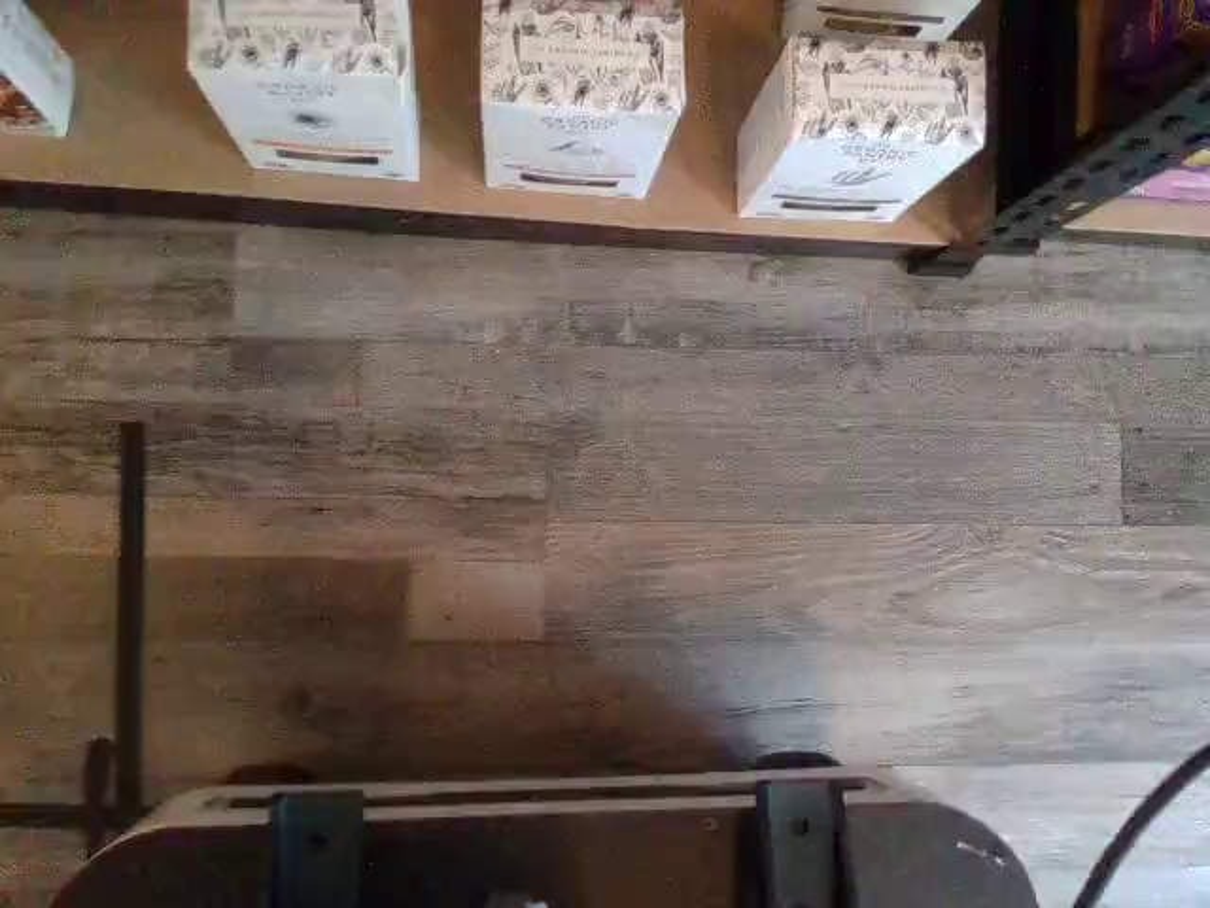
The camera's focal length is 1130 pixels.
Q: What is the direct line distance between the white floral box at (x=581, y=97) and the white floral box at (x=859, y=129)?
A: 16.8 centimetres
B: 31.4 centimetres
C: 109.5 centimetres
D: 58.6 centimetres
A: A
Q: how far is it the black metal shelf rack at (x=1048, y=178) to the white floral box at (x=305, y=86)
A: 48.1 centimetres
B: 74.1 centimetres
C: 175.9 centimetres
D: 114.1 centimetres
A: A
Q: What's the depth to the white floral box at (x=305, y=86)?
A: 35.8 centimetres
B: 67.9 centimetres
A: B
